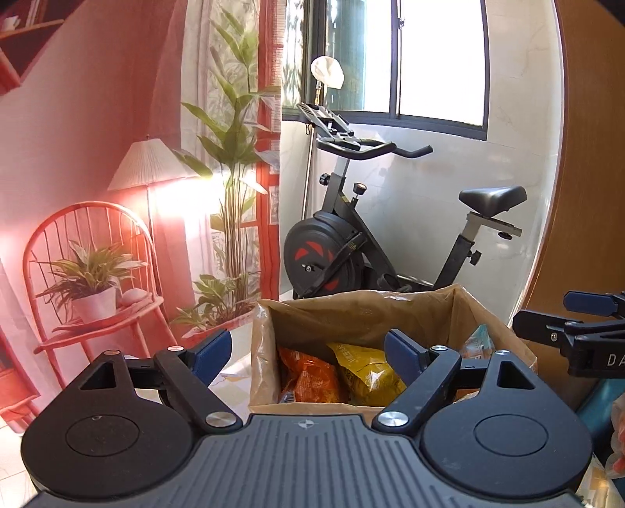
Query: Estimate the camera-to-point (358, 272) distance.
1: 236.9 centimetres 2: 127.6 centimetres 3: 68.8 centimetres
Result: 2
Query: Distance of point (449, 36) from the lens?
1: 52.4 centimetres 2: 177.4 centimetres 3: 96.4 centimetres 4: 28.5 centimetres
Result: 3
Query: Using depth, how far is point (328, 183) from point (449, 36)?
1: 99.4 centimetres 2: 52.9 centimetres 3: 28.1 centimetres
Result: 1
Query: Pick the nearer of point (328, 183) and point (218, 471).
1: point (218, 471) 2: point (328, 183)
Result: 1
